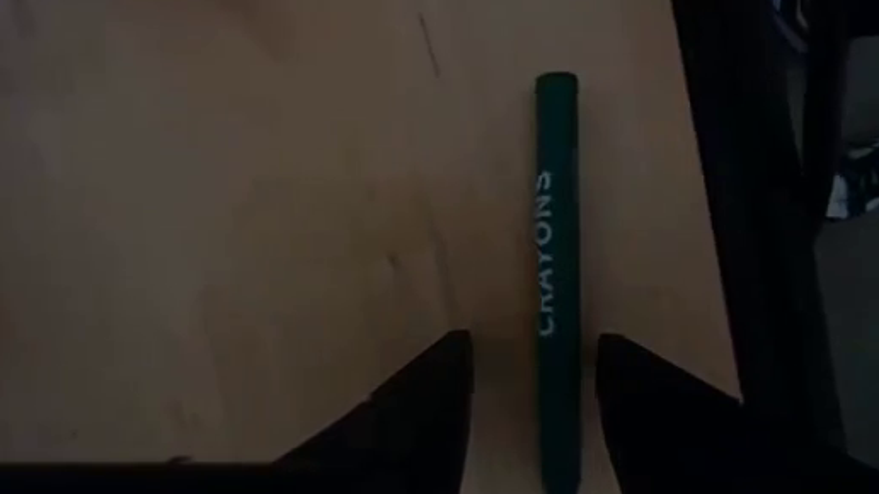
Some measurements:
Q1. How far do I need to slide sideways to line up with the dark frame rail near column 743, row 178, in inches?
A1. 1.7 in to the right

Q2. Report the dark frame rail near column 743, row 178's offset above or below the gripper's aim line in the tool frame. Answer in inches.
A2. 1.3 in up

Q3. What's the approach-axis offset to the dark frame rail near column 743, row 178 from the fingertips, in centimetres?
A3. 1.9 cm

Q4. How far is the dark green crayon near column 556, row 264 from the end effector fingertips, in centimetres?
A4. 2.0 cm

